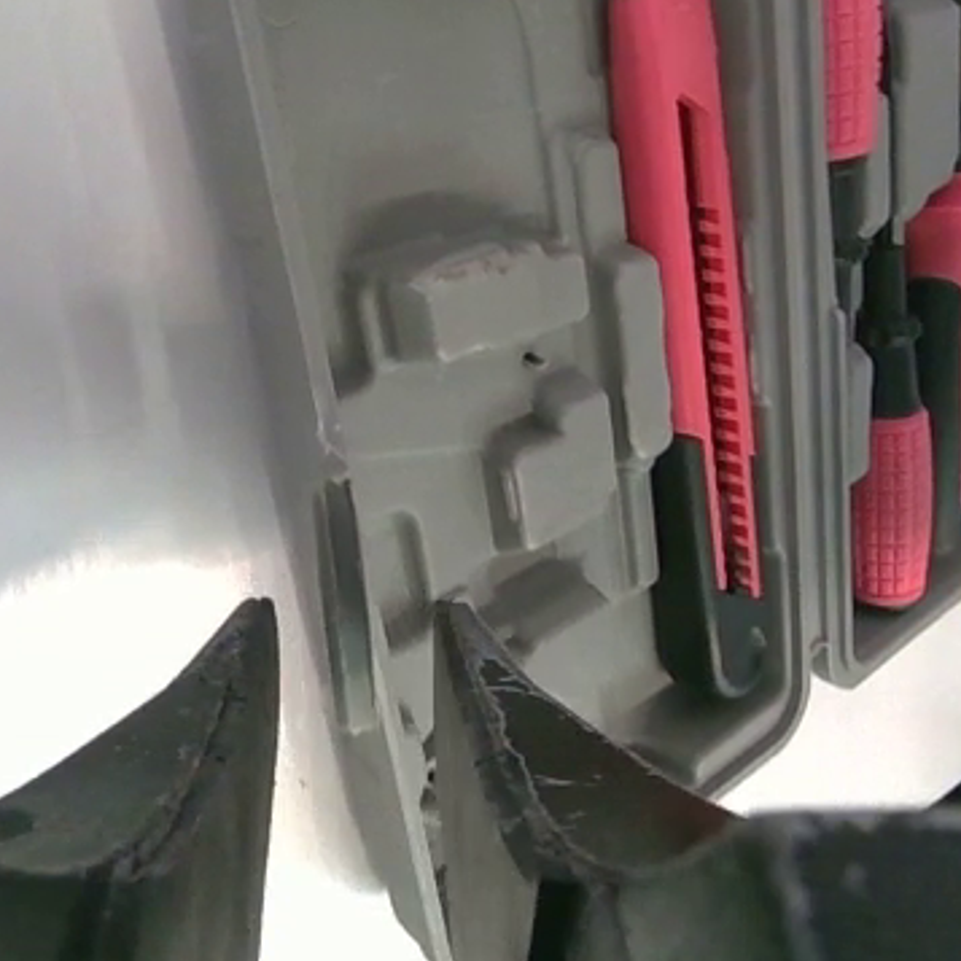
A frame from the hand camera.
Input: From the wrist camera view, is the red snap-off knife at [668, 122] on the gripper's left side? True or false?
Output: False.
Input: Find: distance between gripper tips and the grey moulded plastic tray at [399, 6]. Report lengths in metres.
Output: 0.104 meters.
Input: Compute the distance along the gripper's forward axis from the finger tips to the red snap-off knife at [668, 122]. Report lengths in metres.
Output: 0.101 meters.
